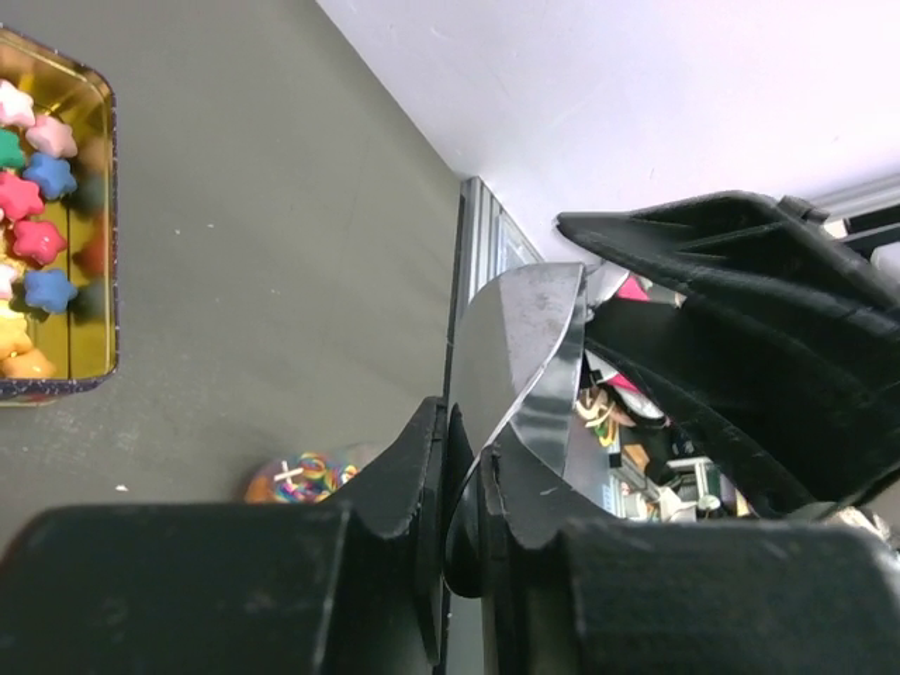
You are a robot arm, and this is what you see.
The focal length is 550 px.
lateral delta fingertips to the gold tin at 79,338 Left by 7.7 inches.
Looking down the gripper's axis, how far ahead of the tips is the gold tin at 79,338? ~3.8 inches.
